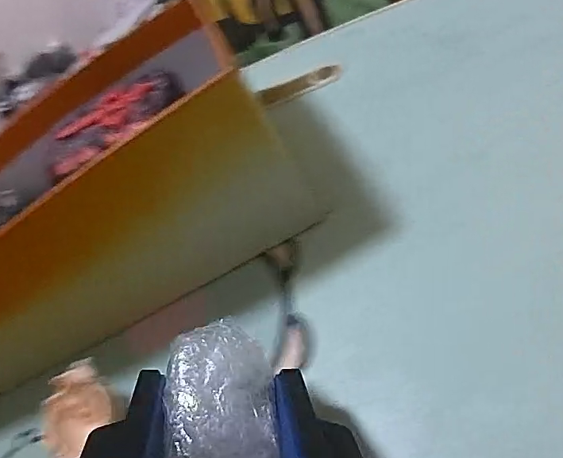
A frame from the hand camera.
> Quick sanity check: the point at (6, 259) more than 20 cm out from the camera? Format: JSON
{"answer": false}
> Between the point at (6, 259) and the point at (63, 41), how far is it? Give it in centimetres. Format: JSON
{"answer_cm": 151.5}
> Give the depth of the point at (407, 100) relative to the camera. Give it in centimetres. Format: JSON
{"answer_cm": 19.9}
